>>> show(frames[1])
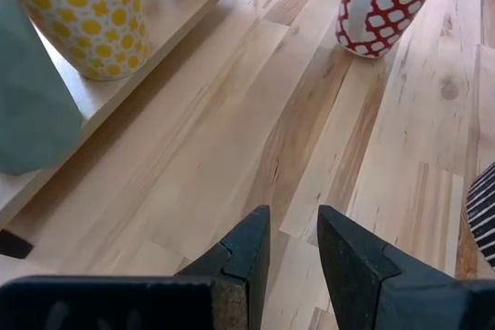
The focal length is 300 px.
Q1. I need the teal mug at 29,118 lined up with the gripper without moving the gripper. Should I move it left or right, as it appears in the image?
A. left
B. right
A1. B

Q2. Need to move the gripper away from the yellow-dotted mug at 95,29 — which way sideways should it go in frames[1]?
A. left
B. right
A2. B

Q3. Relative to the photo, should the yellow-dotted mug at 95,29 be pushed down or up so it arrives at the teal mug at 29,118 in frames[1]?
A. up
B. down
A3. B

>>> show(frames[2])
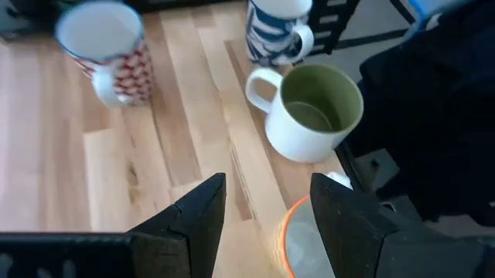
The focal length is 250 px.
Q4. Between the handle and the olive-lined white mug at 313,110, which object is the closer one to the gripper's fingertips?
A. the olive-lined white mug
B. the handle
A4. B

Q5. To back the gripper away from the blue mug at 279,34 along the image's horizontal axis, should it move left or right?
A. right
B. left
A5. B

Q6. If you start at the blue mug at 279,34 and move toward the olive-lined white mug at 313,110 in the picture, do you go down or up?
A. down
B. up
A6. A

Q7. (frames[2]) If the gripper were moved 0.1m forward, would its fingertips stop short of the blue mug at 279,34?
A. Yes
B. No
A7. A

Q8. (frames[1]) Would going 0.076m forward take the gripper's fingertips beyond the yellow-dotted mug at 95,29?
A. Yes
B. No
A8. B

